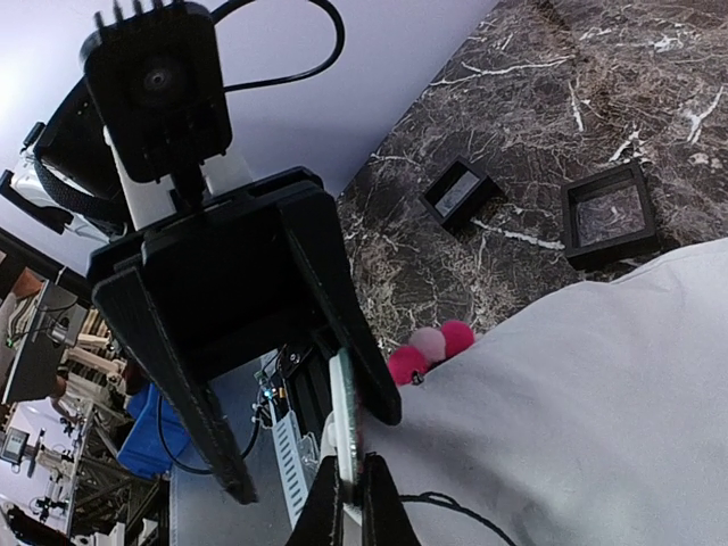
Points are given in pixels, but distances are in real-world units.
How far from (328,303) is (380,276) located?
32.9 centimetres

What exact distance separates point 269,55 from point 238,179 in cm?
53.6

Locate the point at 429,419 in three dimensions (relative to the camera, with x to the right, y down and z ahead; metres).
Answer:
(0.037, 0.071, 0.178)

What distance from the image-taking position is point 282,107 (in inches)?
23.47

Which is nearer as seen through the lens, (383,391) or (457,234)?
(383,391)

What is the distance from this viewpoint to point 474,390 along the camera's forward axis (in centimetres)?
19.7

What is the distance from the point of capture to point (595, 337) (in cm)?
20.4

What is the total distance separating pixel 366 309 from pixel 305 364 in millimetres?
109

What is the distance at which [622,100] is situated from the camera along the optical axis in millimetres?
275

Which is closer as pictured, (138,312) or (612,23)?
(138,312)

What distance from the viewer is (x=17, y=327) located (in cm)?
97.9

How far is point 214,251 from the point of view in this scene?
130 mm

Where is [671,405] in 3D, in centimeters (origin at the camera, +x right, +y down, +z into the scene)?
(17.7, 7.3, 15.8)

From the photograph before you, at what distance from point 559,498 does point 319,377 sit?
321 mm

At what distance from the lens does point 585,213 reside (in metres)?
0.263

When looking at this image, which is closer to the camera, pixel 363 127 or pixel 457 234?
pixel 457 234

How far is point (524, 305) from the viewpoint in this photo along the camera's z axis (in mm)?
278
